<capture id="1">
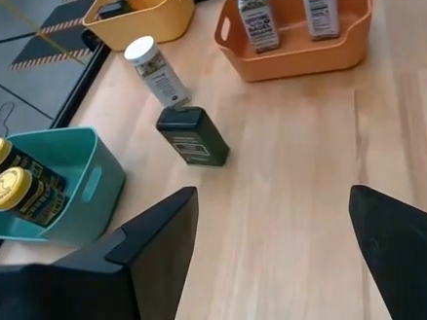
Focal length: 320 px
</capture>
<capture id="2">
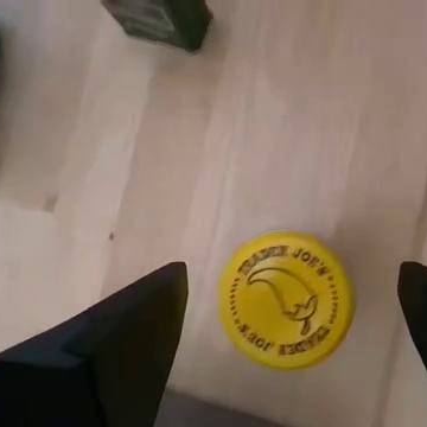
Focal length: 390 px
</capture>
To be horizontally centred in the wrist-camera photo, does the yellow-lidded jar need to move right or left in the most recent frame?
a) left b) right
a) left
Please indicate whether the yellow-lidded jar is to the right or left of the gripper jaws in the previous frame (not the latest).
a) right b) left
b) left
